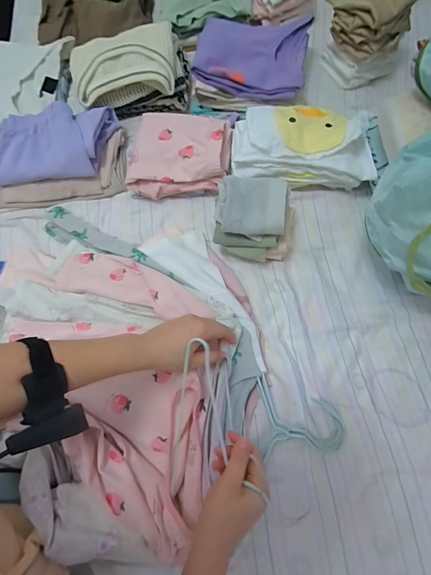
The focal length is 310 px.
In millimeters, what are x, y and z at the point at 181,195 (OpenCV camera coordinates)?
(-63, -172, 574)

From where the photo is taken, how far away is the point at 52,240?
570 mm

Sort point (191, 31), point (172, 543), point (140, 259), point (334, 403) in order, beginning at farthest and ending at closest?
point (191, 31)
point (140, 259)
point (334, 403)
point (172, 543)

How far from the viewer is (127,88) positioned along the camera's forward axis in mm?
576

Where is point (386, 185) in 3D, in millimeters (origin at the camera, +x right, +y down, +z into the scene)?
(227, -135, 409)

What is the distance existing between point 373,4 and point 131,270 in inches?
22.92

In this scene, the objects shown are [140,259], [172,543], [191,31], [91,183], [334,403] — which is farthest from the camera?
[191,31]

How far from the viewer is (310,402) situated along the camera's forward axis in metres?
0.463

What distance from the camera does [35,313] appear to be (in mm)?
496

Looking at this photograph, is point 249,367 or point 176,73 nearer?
point 249,367

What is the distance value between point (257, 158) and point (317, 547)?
0.571m

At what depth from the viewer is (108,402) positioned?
1.504 feet

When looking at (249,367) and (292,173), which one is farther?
(292,173)

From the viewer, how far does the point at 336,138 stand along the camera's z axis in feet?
1.652

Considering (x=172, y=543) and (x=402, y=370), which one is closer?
(x=172, y=543)

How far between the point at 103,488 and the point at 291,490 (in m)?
0.254

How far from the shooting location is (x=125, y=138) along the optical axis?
0.606 m

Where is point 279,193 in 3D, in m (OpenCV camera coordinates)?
(0.095, -0.139, 0.456)

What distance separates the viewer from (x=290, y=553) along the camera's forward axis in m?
0.411

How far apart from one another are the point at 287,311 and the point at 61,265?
392 mm

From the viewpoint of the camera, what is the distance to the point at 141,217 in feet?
1.887

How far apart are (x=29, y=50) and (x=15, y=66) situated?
0.046 metres

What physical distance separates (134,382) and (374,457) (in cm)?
36.8
